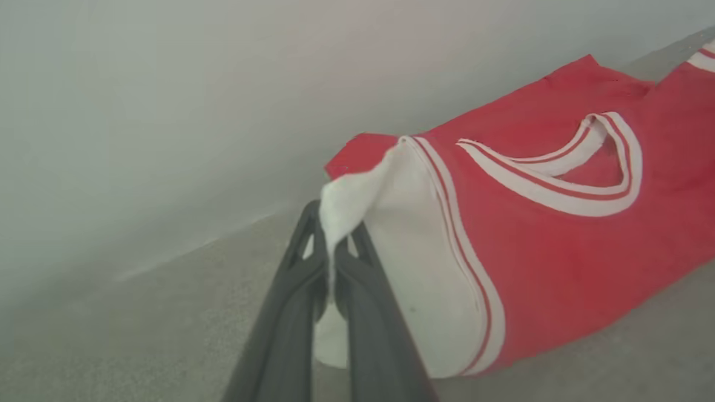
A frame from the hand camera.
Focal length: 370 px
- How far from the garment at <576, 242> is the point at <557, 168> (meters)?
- 0.078 meters
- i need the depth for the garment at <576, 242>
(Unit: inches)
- 9.6 inches
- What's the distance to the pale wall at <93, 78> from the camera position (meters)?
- 0.313 meters
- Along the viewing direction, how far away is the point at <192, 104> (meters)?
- 0.361 meters
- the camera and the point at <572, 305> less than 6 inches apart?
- no
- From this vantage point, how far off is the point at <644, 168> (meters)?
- 0.287 meters
